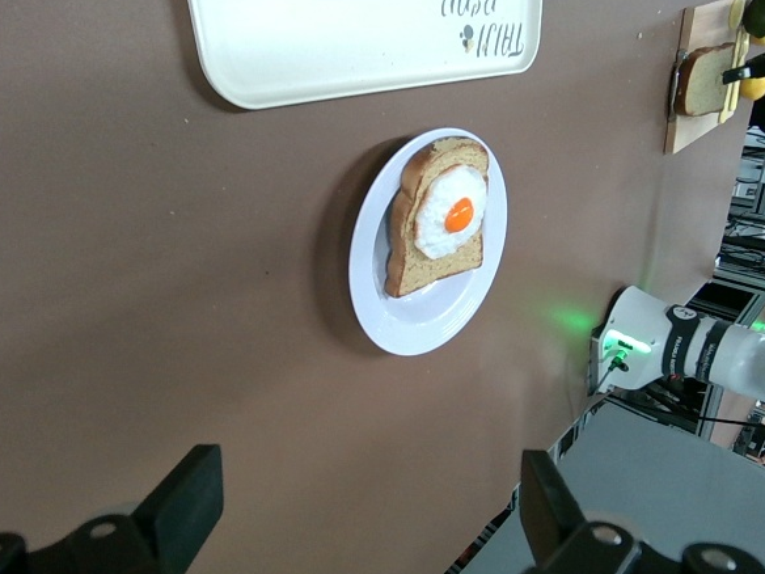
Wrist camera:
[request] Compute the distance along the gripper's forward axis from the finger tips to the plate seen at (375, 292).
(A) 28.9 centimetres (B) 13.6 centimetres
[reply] (A) 28.9 centimetres
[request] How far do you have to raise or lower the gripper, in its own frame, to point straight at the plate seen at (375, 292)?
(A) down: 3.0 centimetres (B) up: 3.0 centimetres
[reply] (B) up: 3.0 centimetres
